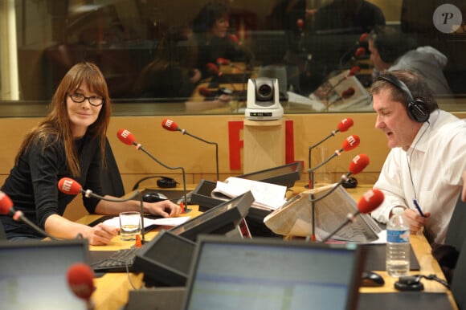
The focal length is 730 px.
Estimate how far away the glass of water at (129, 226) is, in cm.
271.7
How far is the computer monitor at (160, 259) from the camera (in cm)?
180.2
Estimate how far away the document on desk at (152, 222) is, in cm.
288.5
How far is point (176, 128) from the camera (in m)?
3.660
